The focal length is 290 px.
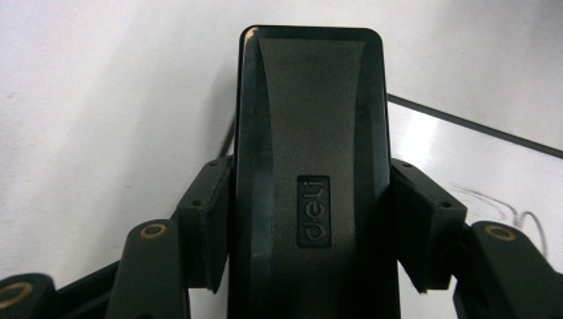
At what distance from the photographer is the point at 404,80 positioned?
13.2cm

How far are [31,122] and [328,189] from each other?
0.434 ft

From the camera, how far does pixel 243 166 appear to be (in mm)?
80

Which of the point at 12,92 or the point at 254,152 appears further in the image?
the point at 12,92

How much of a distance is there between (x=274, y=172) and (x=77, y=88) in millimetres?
108

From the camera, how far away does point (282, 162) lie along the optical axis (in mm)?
80

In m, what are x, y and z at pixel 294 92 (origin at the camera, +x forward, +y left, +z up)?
(0.085, -0.004, 0.020)

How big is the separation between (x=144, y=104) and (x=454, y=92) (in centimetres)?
14.1

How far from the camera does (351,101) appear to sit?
8.5cm

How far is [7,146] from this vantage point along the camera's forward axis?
0.401 ft

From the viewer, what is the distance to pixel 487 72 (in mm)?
135

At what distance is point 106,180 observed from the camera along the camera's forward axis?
0.394 ft

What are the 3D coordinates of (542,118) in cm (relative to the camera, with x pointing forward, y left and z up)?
(13.0, -11.9, 1.9)

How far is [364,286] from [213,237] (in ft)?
0.134

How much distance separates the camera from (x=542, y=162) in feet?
0.402

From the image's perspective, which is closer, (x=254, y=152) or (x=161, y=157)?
(x=254, y=152)

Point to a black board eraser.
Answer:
(312, 133)

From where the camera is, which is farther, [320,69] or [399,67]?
[399,67]
